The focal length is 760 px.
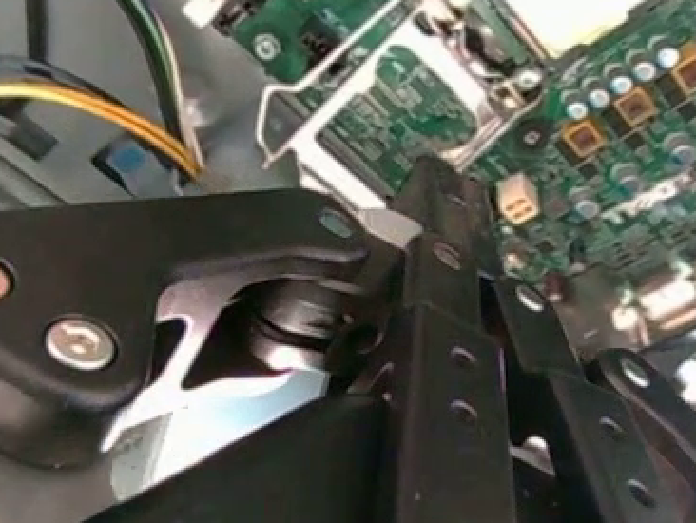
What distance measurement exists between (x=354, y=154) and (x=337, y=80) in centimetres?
3.4

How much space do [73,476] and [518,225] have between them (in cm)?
21.2

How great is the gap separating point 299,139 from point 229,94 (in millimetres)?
46

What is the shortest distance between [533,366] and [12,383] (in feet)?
0.23

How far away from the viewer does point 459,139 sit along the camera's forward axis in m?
0.24

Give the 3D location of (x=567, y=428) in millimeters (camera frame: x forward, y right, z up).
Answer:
(92, 27, -21)

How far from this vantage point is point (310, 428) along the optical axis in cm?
8.2

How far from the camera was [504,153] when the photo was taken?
246 millimetres

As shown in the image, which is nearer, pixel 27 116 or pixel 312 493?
pixel 312 493

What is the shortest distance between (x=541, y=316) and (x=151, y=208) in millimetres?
65

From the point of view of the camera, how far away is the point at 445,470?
7.5 cm

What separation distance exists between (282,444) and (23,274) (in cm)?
3.2

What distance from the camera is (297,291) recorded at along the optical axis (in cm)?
11.4

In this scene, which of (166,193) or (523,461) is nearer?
(523,461)

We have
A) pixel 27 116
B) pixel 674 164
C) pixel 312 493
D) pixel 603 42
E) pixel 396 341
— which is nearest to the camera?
pixel 312 493

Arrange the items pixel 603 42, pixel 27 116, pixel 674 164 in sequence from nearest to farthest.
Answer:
pixel 603 42 → pixel 674 164 → pixel 27 116

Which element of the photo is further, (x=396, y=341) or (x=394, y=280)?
(x=394, y=280)

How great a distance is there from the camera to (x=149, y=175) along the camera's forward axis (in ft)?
0.91

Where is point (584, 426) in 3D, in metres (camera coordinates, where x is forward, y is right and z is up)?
(0.092, 0.029, -0.020)

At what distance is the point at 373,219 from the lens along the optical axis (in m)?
0.13

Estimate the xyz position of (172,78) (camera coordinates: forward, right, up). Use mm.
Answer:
(228, -53, 55)

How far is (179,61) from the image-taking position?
0.24 meters

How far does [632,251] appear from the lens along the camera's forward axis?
10.65 inches
